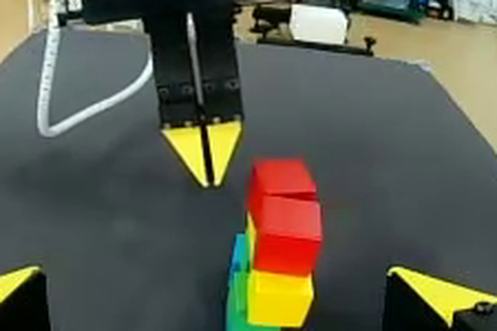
Is the breadth of the red cube at x=286, y=221 smaller than 70 mm?
[A] No [B] Yes
B
Work out how far the red cube at x=286, y=221 is from the camera's viewpoint.
[A] 136 mm [B] 227 mm [C] 633 mm [D] 379 mm
B
How far apart are the yellow cube at x=279, y=299 and the red cube at x=286, y=221 in real space, point to point?
[A] 42 mm [B] 70 mm
A
